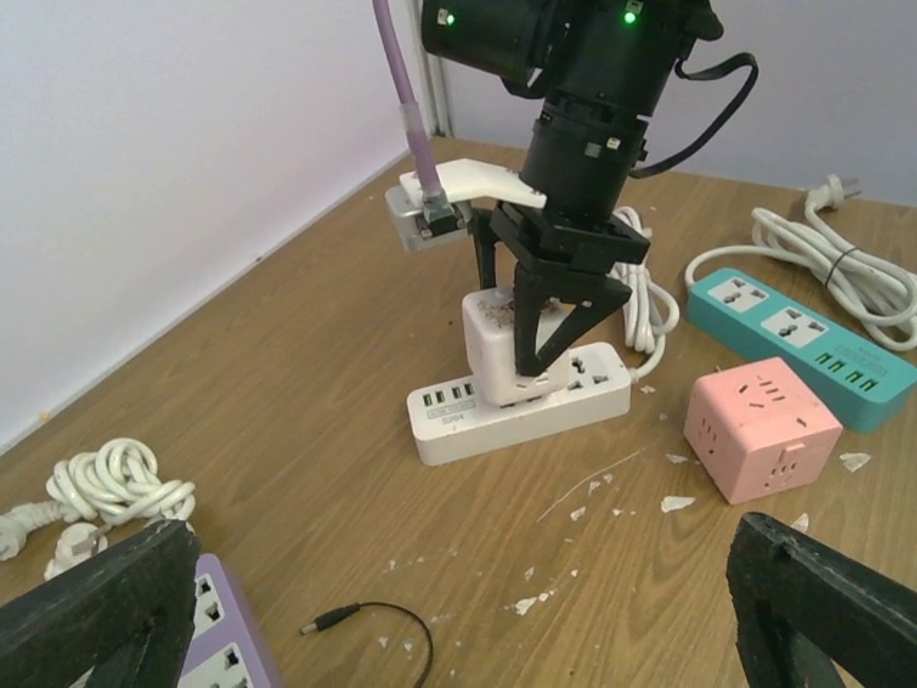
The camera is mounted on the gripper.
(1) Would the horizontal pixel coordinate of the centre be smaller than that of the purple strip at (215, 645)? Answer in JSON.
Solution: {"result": "no"}
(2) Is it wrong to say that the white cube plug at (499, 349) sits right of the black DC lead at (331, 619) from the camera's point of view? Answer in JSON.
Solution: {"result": "no"}
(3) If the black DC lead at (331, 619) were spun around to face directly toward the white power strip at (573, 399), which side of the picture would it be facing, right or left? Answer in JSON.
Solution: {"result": "right"}
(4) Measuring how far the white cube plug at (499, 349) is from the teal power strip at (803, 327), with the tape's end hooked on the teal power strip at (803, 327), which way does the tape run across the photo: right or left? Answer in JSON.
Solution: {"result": "left"}
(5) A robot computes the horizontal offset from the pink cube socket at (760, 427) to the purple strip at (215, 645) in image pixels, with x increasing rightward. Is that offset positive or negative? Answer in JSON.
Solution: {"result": "negative"}
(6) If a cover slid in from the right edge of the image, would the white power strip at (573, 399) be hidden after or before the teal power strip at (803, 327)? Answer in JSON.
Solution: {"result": "after"}
